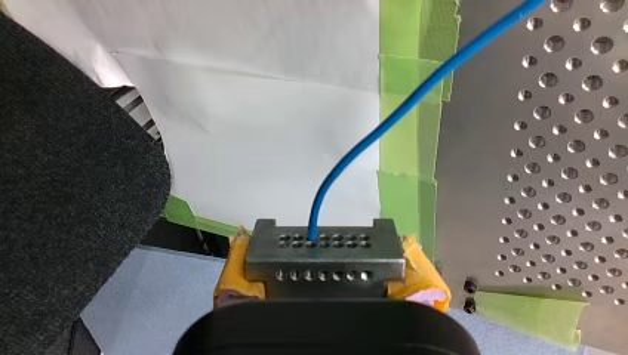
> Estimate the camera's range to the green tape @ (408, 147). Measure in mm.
About 305 mm from the camera.
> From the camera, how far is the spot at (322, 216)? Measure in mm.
About 405 mm.
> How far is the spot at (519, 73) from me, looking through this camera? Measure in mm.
Roughly 238 mm from the viewpoint.
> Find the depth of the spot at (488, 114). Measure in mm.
It's 262 mm away.
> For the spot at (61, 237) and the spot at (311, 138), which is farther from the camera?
the spot at (61, 237)
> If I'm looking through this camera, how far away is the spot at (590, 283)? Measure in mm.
About 317 mm from the camera.
